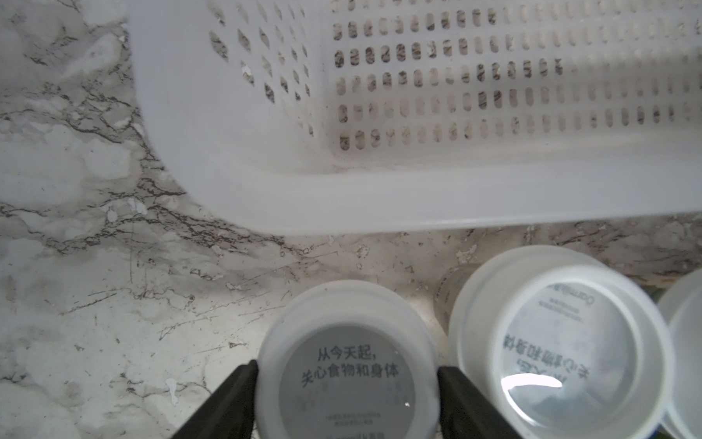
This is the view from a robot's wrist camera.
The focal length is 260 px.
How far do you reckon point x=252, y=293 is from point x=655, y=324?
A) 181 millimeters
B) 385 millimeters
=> A
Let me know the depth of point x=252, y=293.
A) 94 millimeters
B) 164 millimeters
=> B
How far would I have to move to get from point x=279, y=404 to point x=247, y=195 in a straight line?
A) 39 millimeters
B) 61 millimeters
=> B
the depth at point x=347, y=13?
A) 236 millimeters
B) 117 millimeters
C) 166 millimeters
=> C
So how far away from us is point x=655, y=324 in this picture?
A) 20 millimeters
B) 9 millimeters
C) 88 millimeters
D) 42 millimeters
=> C
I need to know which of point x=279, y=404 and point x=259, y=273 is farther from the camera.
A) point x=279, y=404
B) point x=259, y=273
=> B
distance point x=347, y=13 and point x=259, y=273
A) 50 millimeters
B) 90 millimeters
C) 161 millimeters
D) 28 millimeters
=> C
